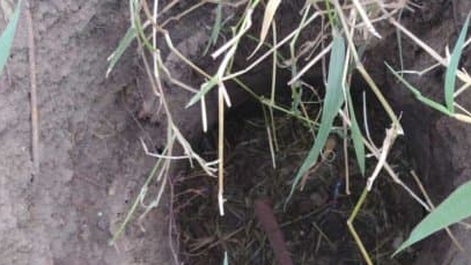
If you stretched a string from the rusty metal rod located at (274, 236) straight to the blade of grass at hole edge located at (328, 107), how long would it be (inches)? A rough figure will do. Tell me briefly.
Straight line: 14 inches.

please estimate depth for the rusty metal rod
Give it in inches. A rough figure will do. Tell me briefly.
Around 49 inches.

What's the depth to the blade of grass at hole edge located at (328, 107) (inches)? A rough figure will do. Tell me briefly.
Around 37 inches.

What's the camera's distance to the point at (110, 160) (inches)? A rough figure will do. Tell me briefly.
Estimated at 41 inches.

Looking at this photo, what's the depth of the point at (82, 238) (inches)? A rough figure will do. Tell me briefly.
About 40 inches from the camera.

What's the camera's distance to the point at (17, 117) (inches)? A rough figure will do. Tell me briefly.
Maybe 39 inches.

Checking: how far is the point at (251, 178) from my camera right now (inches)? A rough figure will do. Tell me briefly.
About 51 inches.

